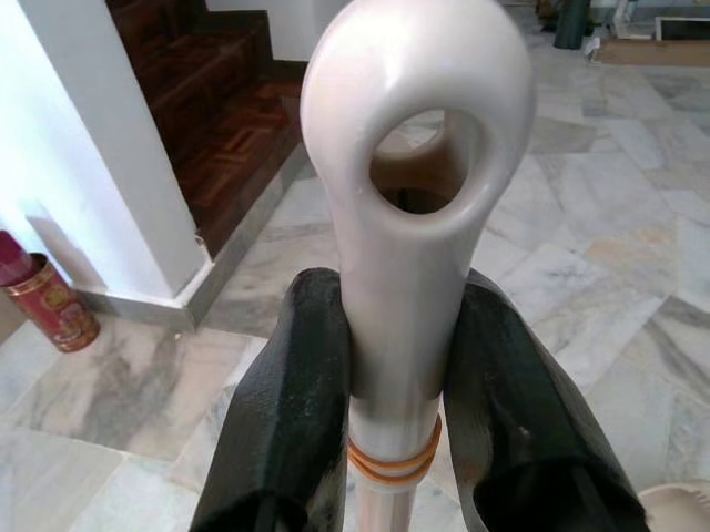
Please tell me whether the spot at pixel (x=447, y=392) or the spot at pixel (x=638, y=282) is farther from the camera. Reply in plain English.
As for the spot at pixel (x=447, y=392) and the spot at pixel (x=638, y=282), the farther away is the spot at pixel (x=638, y=282).
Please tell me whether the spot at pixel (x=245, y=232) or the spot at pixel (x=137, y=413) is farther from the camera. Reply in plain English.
As for the spot at pixel (x=245, y=232) and the spot at pixel (x=137, y=413), the farther away is the spot at pixel (x=245, y=232).
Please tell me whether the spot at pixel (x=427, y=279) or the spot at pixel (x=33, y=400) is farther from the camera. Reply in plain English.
As for the spot at pixel (x=427, y=279) and the spot at pixel (x=33, y=400), the farther away is the spot at pixel (x=33, y=400).
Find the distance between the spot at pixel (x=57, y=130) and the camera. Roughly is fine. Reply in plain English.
In this image, the depth of the spot at pixel (x=57, y=130) is roughly 29 in.
